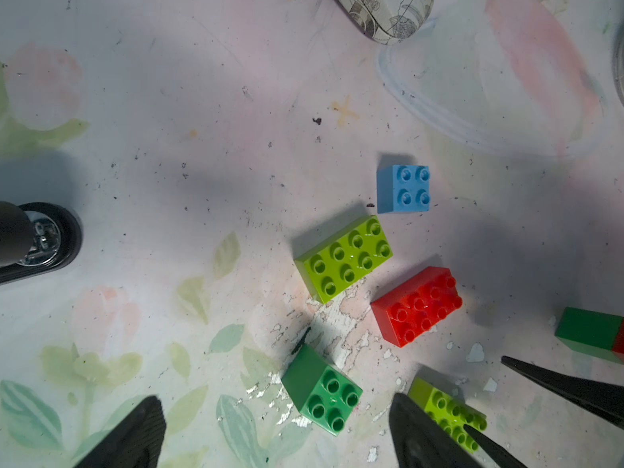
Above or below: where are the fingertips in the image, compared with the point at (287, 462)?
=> In the image, the fingertips are above the point at (287, 462).
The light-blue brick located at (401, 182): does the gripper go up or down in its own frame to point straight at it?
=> To aim directly at the light-blue brick located at (401, 182), the end effector must shift, in its own frame, up.
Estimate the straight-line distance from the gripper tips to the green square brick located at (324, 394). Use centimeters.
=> 8.3 centimeters away.
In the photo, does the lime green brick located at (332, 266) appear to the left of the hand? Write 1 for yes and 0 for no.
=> 0
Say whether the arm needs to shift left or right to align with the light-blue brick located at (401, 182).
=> Right, as far as I can tell.
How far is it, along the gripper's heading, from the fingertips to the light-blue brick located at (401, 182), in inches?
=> Looks like 5.1 inches.
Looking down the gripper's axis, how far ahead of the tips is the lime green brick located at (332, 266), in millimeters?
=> I'd say 96 millimeters.
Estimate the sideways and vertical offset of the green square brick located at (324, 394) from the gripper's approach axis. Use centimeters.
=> It's 3.0 centimeters to the right and 6.2 centimeters down.
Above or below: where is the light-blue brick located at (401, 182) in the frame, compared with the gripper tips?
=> The light-blue brick located at (401, 182) appears above the gripper tips in the frame.
